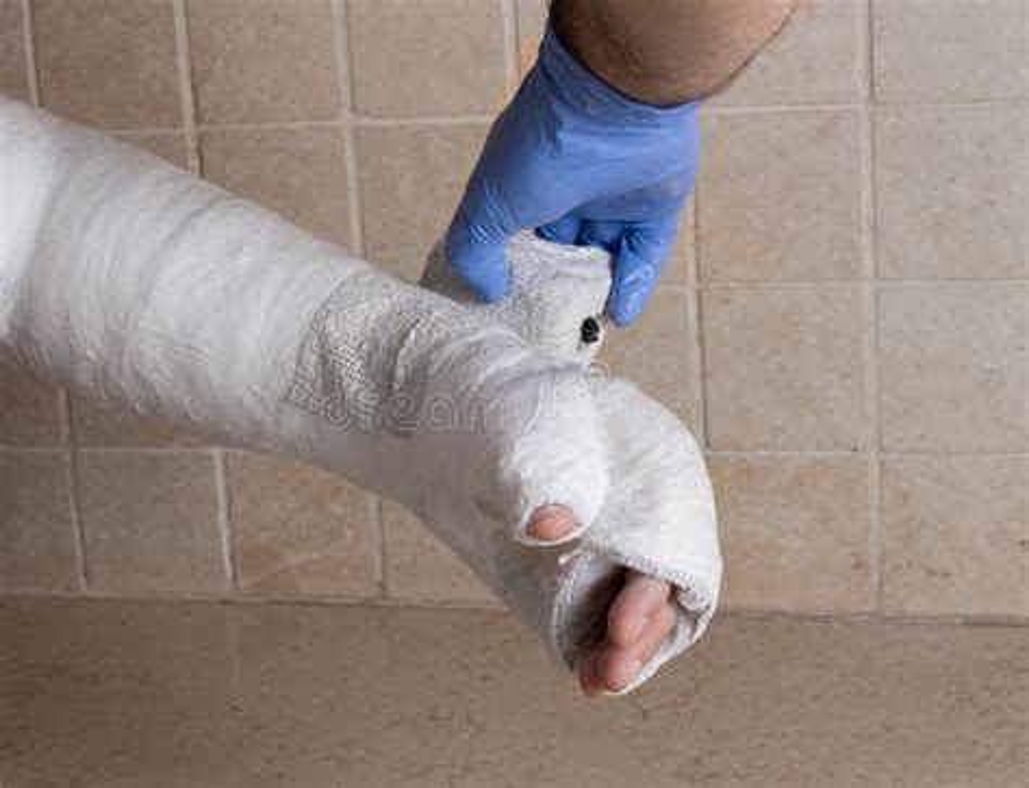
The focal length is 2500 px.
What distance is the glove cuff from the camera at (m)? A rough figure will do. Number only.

1.1

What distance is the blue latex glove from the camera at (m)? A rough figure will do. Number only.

1.2

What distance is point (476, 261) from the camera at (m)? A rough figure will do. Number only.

1.2

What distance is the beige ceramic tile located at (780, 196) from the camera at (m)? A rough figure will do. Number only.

1.6

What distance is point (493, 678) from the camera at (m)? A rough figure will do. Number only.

1.6

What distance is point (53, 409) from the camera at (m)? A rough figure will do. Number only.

1.8

